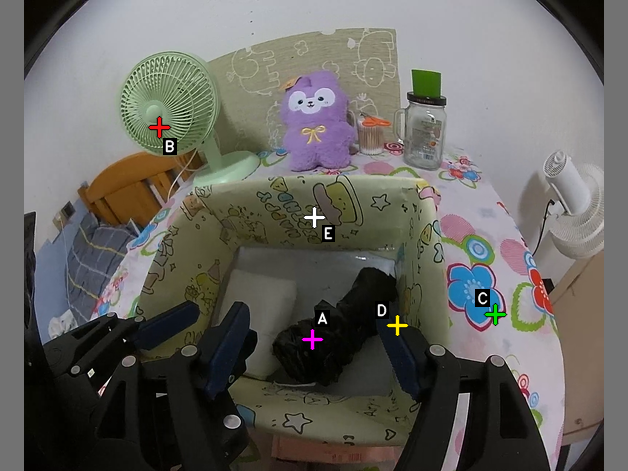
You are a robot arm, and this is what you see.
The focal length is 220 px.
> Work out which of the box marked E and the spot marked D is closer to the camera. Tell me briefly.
The spot marked D.
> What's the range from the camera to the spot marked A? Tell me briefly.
About 15 centimeters.
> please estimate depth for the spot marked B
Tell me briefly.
28 centimeters.
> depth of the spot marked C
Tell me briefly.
17 centimeters from the camera.
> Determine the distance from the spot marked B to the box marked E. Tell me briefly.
34 centimeters or so.
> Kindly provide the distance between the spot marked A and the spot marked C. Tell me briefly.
My estimate is 19 centimeters.
